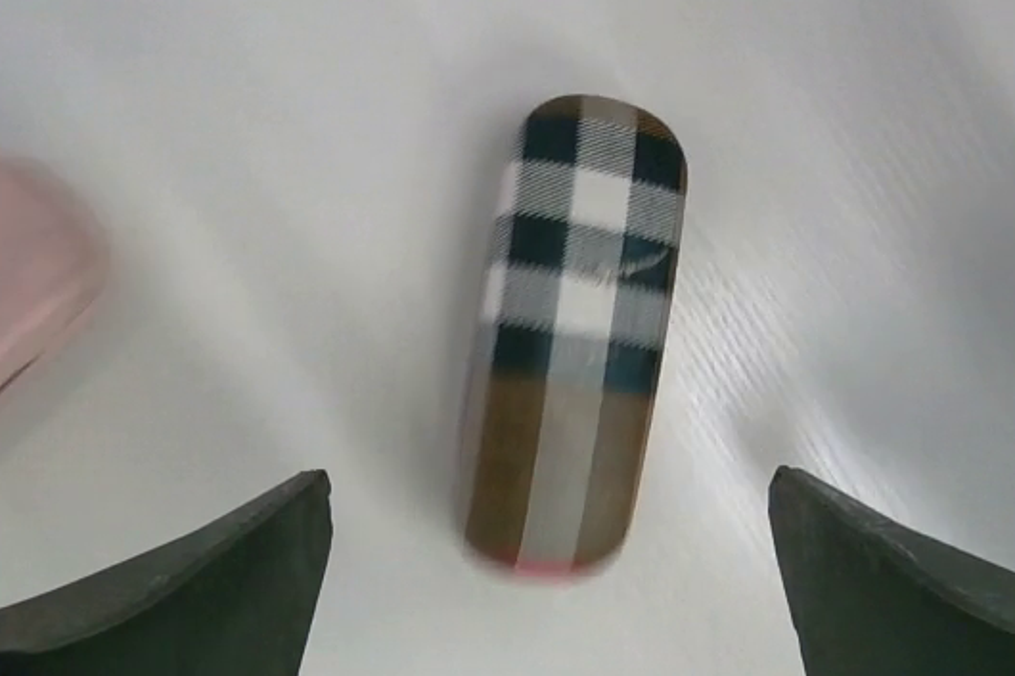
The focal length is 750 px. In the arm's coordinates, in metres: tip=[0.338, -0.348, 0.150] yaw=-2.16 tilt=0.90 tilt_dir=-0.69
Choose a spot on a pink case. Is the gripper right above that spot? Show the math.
Pink case: at (0, 297)
Going straight down, the gripper lands at: (517, 456)
Error right in the image ≈ -0.162 m
Error up in the image ≈ 0.052 m
Image right, in the arm's axes = (cos(yaw), sin(yaw)) = (cos(-2.16), sin(-2.16)) = (-0.556, -0.831)
Image up, in the arm's axes = (-sin(yaw), cos(yaw)) = (0.831, -0.556)
Move = error right × image right + error up × image up = -0.162 × (-0.556, -0.831) + 0.052 × (0.831, -0.556) = (0.133, 0.106) m
Goal = tip + move = (0.338, -0.348) + (0.133, 0.106) = (0.471, -0.242) m
Length of the move = √(0.133² + 0.106²) = 0.170 m
Lined up (within 0.02 m)? 0.170 ≥ 0.02, so no
